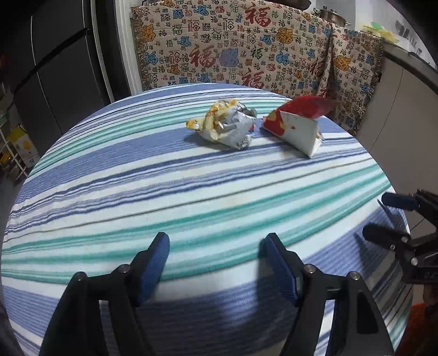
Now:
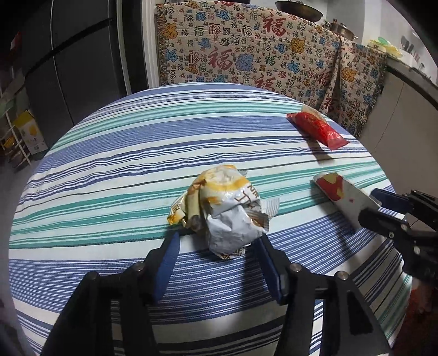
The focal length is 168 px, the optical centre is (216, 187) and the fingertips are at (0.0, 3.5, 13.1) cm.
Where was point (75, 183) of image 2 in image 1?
[40, 219]
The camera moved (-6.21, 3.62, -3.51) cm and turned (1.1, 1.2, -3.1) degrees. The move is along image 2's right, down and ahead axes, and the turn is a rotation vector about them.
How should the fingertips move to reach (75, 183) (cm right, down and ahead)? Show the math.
Same point in image 1: (40, 219)
Lens distortion: too large to triangulate
Depth ≈ 15.0 cm
Right of the camera ≈ -17.1 cm
Down from the camera ≈ -0.5 cm
Offset = (right, down, depth) − fingertips = (-17.1, -0.5, 15.0) − (0.0, 3.5, 13.1) = (-17.1, -4.0, 1.9) cm
Between the fingers? no
